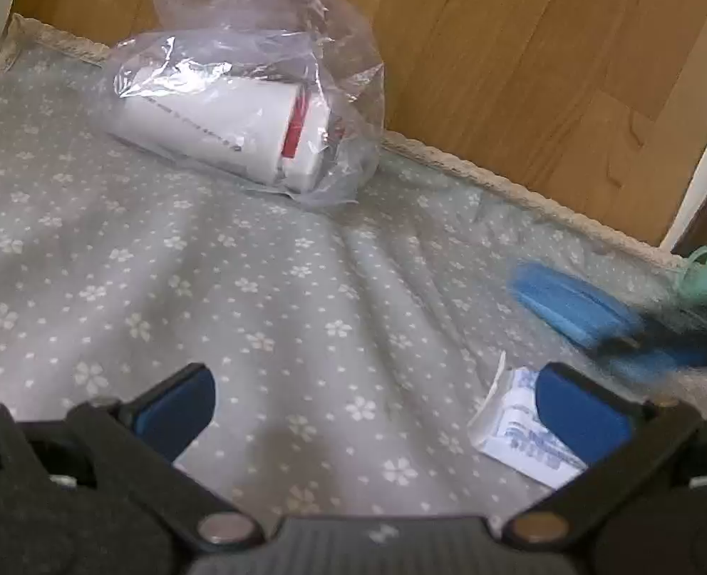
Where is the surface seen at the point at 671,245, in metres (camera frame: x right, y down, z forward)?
(0.376, -0.043, 0.546)

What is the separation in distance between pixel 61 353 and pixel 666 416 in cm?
17.7

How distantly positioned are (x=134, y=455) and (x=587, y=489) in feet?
0.224

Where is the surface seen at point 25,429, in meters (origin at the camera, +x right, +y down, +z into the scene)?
(-0.061, 0.027, 0.082)

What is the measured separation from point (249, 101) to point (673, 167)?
17.97 inches

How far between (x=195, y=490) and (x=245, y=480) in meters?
0.093

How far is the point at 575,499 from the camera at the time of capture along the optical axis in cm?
6.5

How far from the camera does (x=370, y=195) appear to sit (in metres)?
0.443

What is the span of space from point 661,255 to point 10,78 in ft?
2.250

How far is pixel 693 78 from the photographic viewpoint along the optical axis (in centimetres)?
44.7

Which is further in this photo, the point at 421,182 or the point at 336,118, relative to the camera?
the point at 421,182

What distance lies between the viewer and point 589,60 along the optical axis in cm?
43.8

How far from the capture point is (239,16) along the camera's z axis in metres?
0.346

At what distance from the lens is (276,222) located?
0.329 metres

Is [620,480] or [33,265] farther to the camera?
[33,265]

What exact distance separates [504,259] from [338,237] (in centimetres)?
17.3

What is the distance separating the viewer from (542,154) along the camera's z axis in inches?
19.32

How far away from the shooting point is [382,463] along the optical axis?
18.5 cm

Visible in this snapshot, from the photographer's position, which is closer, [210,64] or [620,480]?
[620,480]

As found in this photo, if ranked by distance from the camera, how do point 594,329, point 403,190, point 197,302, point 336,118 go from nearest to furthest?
point 197,302 → point 594,329 → point 336,118 → point 403,190

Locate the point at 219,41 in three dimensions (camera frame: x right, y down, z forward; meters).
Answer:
(-0.093, -0.164, 0.323)

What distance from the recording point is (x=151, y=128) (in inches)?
13.13

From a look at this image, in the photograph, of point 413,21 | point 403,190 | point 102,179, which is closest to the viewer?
point 102,179
